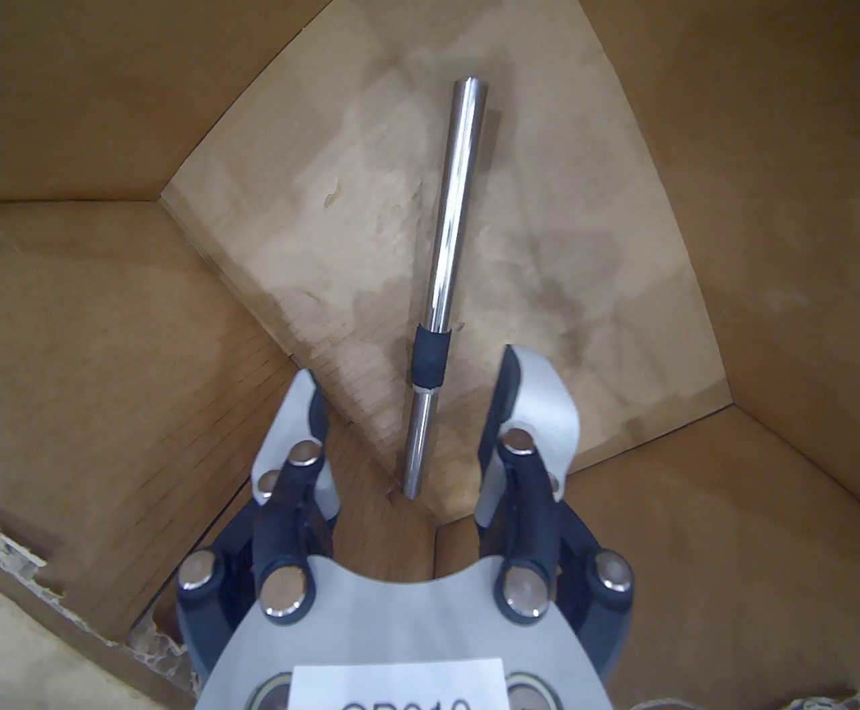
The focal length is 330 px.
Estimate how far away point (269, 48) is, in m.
0.13
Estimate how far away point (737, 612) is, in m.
0.12
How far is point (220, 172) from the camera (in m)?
0.16
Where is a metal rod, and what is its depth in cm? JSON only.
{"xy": [453, 235], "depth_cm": 14.5}
